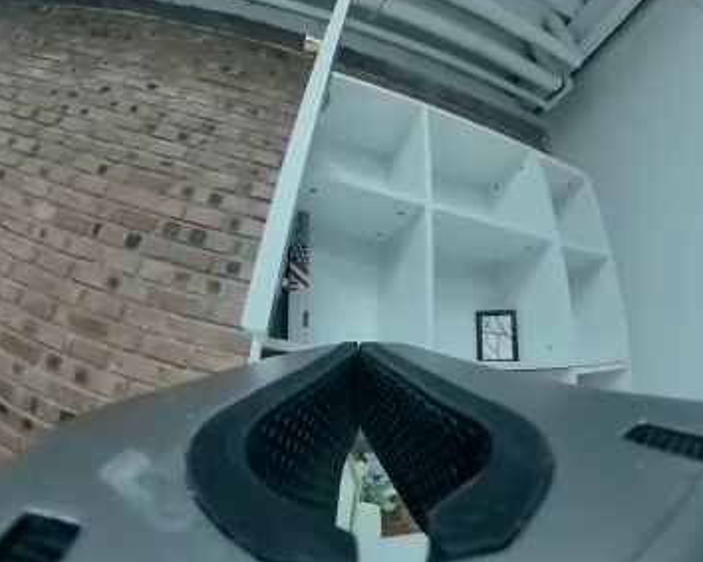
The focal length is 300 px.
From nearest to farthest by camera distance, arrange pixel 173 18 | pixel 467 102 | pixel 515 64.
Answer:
pixel 173 18 < pixel 515 64 < pixel 467 102

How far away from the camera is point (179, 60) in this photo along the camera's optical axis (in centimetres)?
81.2

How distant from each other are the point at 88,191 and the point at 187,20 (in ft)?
2.928

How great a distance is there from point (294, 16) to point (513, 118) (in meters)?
1.275

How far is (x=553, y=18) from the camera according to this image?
1.007 meters

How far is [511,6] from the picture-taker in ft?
3.353

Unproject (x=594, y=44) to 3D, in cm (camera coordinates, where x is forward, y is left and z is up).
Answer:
(95.2, -127.8, 110.4)

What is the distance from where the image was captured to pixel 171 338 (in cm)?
66.0

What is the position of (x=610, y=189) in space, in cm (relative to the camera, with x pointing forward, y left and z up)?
(105.8, -117.0, 33.6)

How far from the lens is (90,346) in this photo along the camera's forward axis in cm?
58.8

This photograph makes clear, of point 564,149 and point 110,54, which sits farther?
point 564,149

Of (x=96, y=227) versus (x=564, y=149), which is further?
(x=564, y=149)

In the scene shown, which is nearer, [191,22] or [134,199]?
[134,199]

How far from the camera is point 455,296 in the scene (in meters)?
0.856

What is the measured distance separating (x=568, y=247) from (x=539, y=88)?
3.466 ft

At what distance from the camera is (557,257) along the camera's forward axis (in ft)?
2.318

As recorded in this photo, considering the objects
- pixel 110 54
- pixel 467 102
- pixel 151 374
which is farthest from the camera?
pixel 467 102

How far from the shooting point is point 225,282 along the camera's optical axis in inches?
28.63

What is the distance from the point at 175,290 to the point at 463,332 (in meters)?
0.760

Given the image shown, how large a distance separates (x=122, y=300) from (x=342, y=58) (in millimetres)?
1228

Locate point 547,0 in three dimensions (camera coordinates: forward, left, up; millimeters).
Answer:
(941, -1060, 1372)

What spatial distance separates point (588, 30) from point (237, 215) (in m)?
1.860

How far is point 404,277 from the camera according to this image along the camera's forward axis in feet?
2.151
